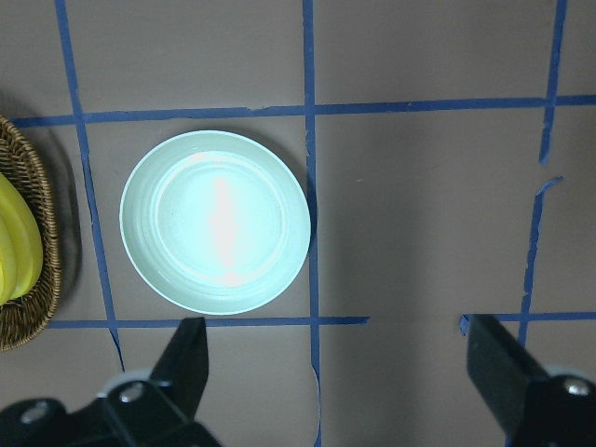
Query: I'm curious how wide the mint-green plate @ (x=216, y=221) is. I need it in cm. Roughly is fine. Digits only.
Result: 20
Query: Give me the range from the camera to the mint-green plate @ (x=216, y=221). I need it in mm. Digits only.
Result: 470
